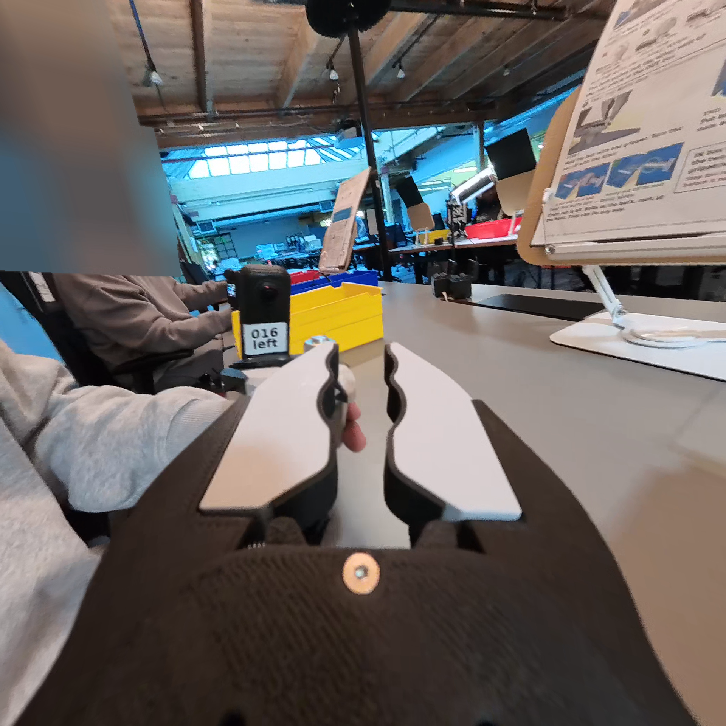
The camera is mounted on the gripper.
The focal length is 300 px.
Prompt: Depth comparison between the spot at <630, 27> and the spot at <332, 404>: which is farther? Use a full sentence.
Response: Between the spot at <630, 27> and the spot at <332, 404>, the one lying at greater depth is the spot at <630, 27>.

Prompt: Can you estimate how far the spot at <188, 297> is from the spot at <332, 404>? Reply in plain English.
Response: Straight-line distance, the spot at <332, 404> to the spot at <188, 297>: 52.9 inches.

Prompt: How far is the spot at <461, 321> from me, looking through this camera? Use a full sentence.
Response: The z-distance from the camera to the spot at <461, 321> is 25.6 inches.

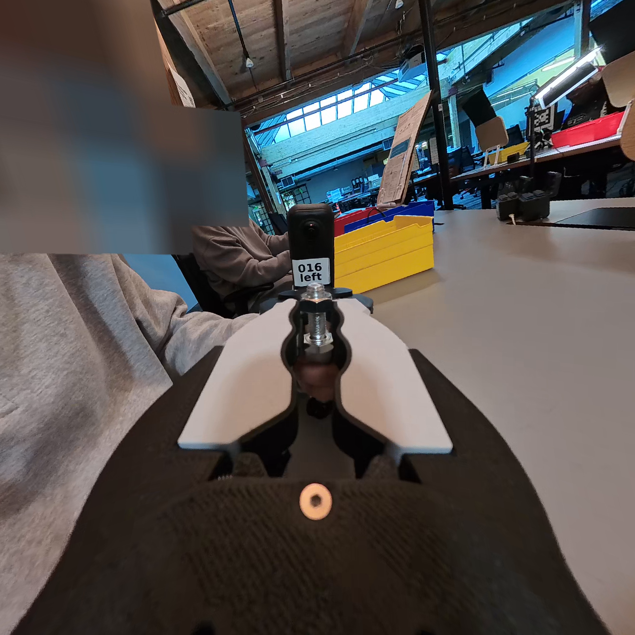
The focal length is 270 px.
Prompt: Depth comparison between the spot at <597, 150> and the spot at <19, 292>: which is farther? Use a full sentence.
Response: Between the spot at <597, 150> and the spot at <19, 292>, the one lying at greater depth is the spot at <597, 150>.

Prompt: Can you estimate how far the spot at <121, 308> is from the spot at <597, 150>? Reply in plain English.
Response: Straight-line distance, the spot at <597, 150> to the spot at <121, 308>: 93.6 inches.

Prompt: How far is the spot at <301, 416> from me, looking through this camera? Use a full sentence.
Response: The z-distance from the camera to the spot at <301, 416> is 11.5 inches.

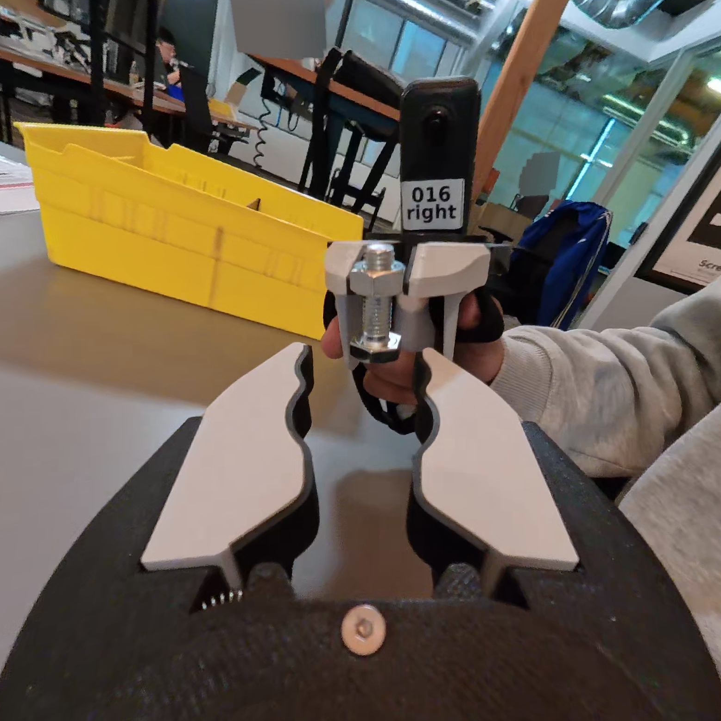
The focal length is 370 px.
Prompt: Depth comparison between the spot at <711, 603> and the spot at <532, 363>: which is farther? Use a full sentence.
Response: Between the spot at <711, 603> and the spot at <532, 363>, the one lying at greater depth is the spot at <532, 363>.

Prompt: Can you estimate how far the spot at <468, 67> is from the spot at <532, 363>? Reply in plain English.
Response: Straight-line distance, the spot at <532, 363> to the spot at <468, 67>: 247.0 inches.

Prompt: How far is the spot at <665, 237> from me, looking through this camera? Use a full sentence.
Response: The z-distance from the camera to the spot at <665, 237> is 29.9 inches.

